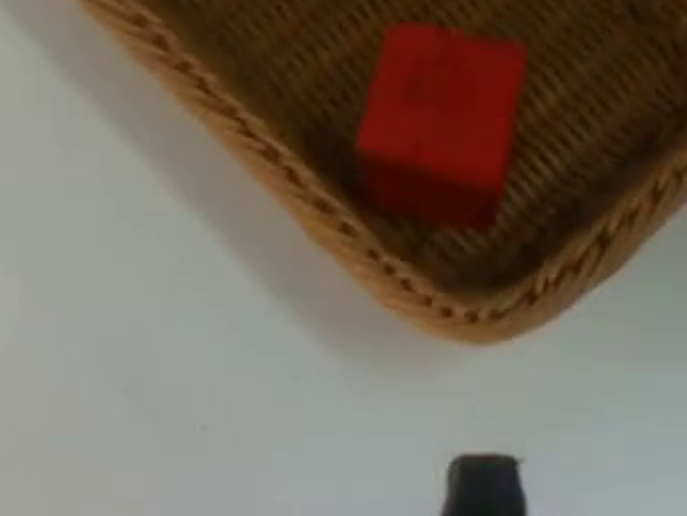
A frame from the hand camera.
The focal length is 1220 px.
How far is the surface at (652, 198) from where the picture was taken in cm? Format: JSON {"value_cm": 38}
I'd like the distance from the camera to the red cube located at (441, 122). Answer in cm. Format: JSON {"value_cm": 40}
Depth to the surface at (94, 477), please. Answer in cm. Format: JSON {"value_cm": 42}
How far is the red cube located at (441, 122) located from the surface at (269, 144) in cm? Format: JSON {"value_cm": 6}
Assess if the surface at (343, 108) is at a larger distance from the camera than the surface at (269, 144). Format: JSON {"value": true}
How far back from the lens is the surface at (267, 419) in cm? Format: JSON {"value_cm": 43}
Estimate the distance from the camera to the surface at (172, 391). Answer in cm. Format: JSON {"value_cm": 43}
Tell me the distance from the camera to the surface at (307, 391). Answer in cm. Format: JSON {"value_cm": 43}
